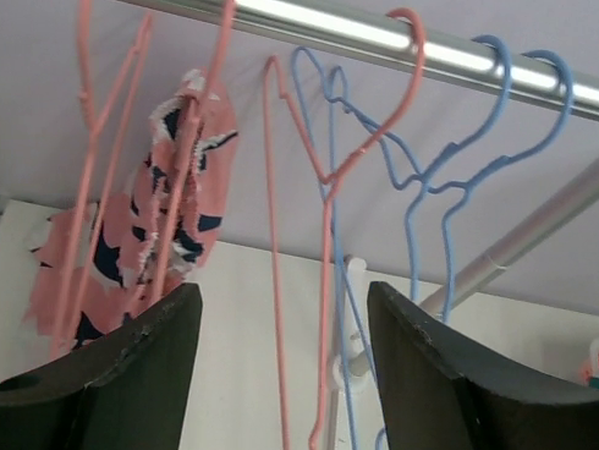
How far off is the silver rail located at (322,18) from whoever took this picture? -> 0.182 meters.
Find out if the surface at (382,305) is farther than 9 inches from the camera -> No.
